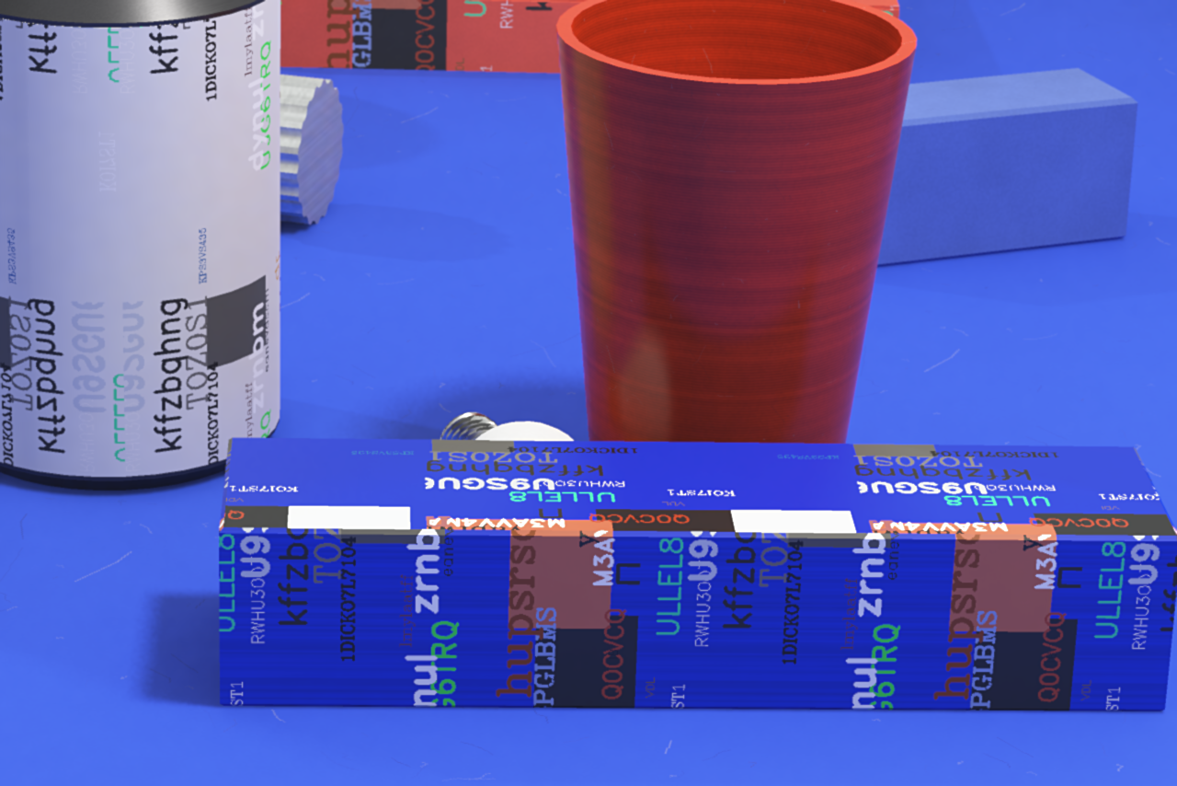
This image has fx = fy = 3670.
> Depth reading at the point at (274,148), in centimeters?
79.4 centimetres
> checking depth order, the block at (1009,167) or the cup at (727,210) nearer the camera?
the cup
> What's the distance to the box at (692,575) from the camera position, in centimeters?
69.5 centimetres
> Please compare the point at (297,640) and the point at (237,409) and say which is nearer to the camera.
the point at (297,640)
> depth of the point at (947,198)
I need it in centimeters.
94.7 centimetres
